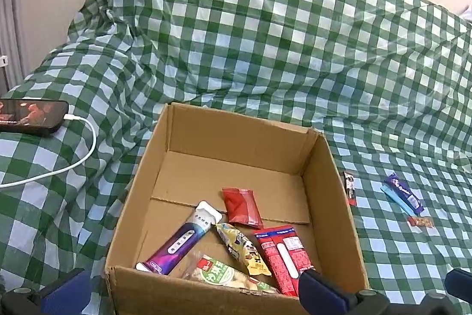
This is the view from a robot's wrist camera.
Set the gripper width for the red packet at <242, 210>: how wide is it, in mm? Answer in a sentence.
The estimated width of the red packet at <242, 210> is 48 mm.
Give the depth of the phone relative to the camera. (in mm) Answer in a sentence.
The z-distance from the camera to the phone is 391 mm.
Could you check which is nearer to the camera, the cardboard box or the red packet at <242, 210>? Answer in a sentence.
Of the cardboard box and the red packet at <242, 210>, the one in front from the camera's view is the red packet.
